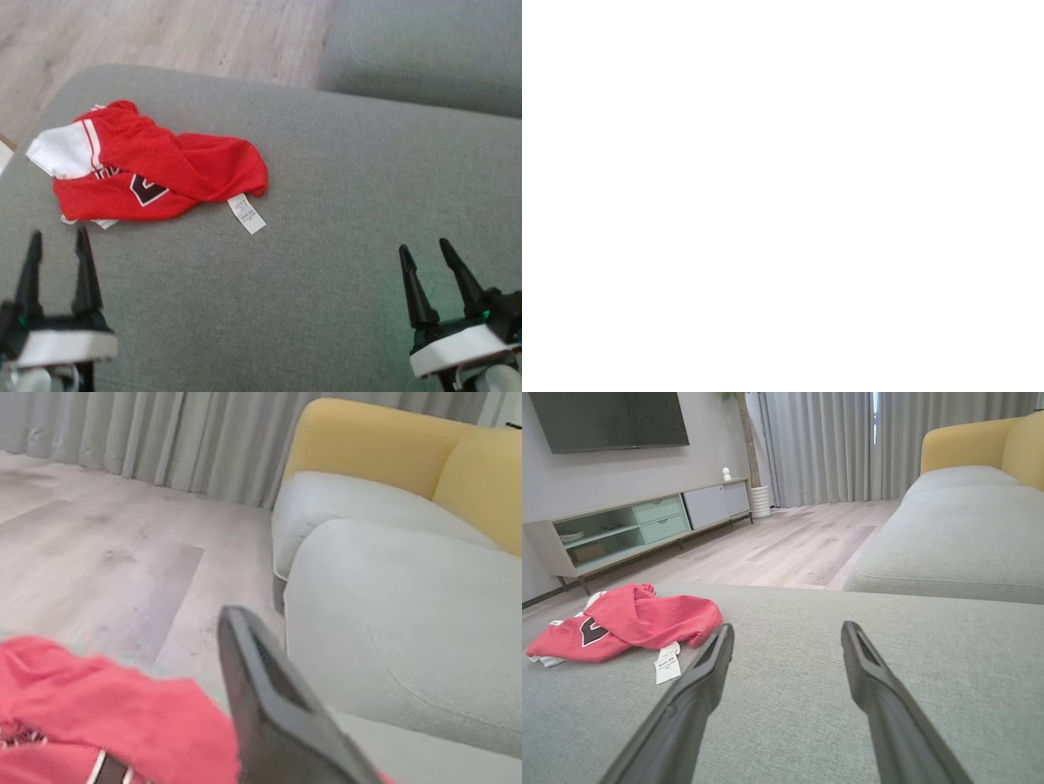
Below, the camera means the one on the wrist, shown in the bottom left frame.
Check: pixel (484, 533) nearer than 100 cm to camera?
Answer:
no
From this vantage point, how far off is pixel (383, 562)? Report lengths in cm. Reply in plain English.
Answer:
Relative to the camera, pixel (383, 562) sits at a depth of 123.7 cm.
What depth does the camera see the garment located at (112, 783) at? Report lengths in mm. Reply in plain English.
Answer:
The garment located at (112, 783) sits 278 mm from the camera.
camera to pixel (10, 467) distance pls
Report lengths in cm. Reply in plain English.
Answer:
Pixel (10, 467) sits 314.1 cm from the camera.
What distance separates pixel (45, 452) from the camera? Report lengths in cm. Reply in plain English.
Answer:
Measured from the camera, pixel (45, 452) is 368.6 cm away.
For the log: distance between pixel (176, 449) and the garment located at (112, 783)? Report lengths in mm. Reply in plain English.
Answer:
A straight line from pixel (176, 449) to the garment located at (112, 783) would be 3578 mm long.
